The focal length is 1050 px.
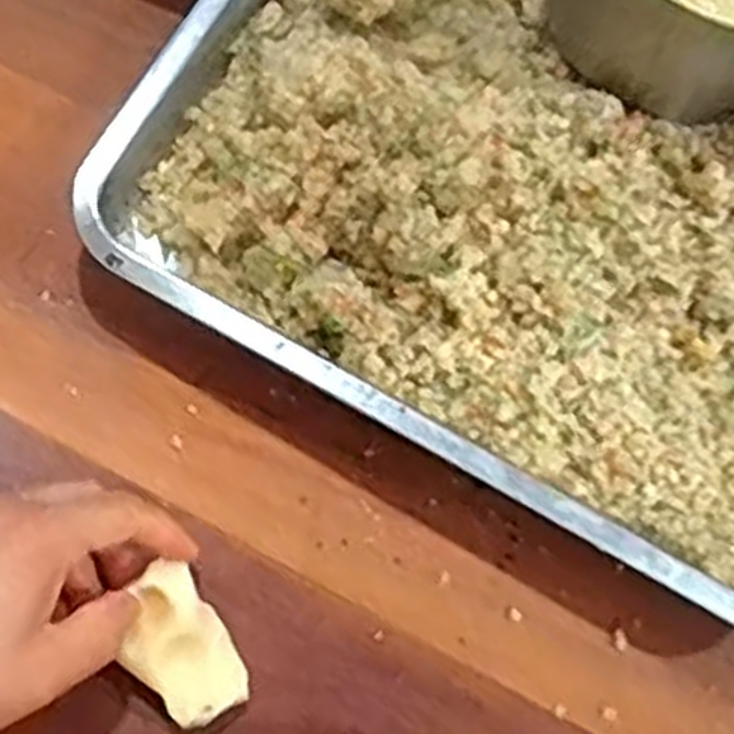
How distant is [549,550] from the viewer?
0.50m

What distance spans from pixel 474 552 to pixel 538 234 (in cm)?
14.6

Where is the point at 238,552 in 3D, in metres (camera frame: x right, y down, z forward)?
(-0.058, 0.081, 0.469)

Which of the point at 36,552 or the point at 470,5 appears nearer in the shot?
the point at 36,552

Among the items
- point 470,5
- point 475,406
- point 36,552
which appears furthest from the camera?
point 470,5

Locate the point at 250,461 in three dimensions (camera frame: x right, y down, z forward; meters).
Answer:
(-0.054, 0.043, 0.482)

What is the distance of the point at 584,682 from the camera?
0.49m

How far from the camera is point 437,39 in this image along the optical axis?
0.53m

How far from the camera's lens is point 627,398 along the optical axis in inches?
19.42

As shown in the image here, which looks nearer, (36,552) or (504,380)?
(36,552)

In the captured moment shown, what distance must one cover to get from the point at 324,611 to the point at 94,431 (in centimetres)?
12.9

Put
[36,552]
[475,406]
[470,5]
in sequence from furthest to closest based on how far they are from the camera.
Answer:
[470,5] → [475,406] → [36,552]

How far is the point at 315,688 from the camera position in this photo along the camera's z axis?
0.46 m

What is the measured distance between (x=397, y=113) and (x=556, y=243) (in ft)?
0.31

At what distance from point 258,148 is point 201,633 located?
0.22 metres

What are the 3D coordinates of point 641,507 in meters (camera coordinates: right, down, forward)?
(0.115, 0.058, 0.487)

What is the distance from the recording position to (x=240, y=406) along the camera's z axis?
48.7 cm

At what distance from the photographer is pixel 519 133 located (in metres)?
0.50

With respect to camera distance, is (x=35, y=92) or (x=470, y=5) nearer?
(x=35, y=92)

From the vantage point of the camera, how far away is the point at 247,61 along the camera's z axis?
1.722ft

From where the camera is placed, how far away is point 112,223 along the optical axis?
1.570 ft

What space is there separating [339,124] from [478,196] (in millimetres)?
71

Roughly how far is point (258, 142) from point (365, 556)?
0.20 meters
